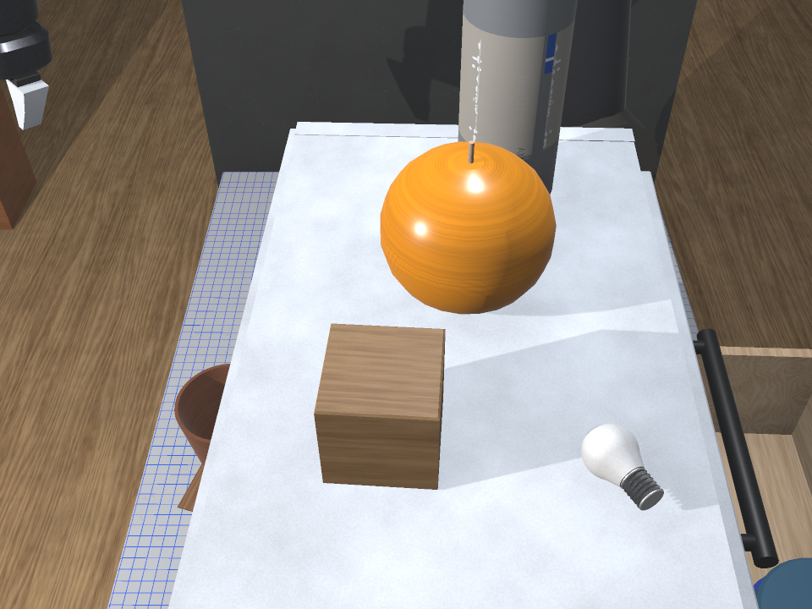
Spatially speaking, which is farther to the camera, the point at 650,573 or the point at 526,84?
the point at 526,84

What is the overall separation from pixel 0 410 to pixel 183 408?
110.2cm

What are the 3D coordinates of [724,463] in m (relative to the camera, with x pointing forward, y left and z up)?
(0.666, -0.241, -0.121)

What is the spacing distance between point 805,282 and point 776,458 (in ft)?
4.677

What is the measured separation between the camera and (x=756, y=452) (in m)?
0.673

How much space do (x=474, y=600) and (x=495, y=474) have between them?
0.182 ft

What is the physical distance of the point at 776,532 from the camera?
2.049 ft

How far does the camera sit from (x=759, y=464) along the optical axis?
665 millimetres

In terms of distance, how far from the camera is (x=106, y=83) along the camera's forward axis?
257.8 centimetres

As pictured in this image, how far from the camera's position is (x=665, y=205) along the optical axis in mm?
2147

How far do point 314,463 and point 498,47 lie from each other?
20.5 centimetres

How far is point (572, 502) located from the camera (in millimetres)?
348

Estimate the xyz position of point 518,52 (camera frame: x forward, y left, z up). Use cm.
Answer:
(40.4, -5.1, 11.6)

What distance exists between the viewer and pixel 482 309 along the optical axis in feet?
1.302

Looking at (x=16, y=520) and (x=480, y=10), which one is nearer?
(x=480, y=10)

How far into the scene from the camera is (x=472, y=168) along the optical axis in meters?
0.380

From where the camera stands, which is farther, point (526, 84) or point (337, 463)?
point (526, 84)
